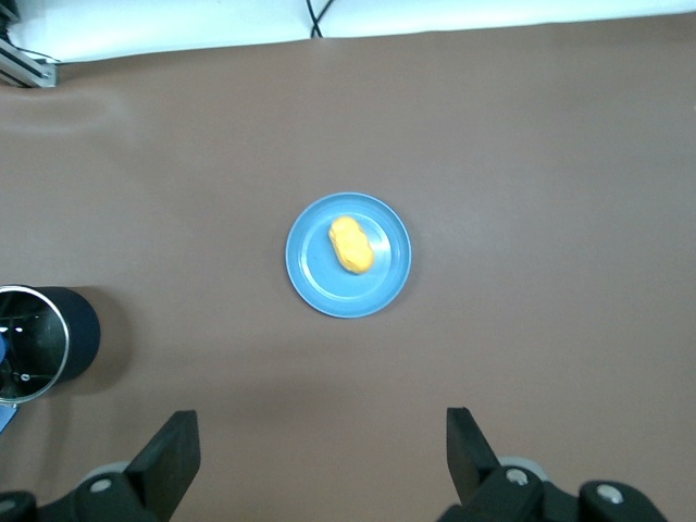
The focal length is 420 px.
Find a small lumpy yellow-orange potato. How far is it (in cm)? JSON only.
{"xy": [351, 244], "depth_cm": 63.3}
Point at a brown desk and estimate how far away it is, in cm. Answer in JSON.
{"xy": [543, 163], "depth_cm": 68.3}
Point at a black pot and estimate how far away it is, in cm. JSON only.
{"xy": [50, 346], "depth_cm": 66.2}
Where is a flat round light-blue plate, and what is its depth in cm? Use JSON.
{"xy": [315, 284], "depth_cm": 67.5}
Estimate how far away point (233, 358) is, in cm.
68.3
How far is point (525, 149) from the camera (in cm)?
68.4
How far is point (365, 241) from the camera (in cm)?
64.1
